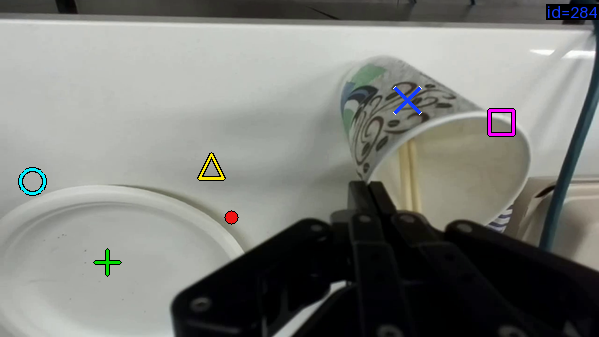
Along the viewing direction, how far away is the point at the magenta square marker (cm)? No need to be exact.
17 centimetres

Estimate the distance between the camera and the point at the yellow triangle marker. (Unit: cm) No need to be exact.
28 centimetres

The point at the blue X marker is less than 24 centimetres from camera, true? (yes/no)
Yes

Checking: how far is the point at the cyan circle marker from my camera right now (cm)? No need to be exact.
27 centimetres

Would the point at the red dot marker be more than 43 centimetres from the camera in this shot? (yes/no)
No

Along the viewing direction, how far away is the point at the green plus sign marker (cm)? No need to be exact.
31 centimetres

